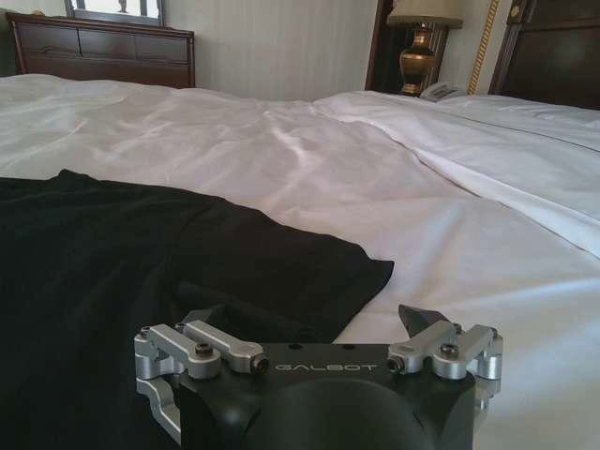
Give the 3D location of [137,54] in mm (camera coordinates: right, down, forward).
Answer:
(-1057, -1155, 2424)

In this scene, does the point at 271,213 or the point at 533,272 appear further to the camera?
the point at 271,213

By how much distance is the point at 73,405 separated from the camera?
0.172 m

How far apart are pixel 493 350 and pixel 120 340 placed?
193mm

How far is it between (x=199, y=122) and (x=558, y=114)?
1053mm

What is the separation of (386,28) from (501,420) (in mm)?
3341

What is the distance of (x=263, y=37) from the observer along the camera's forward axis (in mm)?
2940

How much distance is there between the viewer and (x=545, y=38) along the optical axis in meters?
1.493

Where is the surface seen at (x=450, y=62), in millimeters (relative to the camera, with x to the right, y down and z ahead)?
(906, -970, 2128)

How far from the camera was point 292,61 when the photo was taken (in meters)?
3.060

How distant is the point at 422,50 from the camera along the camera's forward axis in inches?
80.52

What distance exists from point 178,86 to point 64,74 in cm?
71.9

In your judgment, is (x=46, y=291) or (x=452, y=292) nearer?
(x=46, y=291)

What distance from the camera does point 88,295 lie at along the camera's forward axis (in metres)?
0.233

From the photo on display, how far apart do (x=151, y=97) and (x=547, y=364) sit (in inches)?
43.46

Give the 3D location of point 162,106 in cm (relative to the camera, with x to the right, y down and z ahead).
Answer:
(-33.7, -30.8, 92.4)

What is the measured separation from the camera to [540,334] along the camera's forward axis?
248 mm

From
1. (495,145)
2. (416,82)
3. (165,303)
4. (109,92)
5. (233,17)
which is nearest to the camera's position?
(165,303)

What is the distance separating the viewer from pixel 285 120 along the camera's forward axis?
0.957 meters

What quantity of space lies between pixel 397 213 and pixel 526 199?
0.169 meters

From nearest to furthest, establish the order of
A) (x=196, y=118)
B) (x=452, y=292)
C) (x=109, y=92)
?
(x=452, y=292) → (x=196, y=118) → (x=109, y=92)

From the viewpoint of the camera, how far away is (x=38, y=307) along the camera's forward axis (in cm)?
21.9

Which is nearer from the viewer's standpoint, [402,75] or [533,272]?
[533,272]
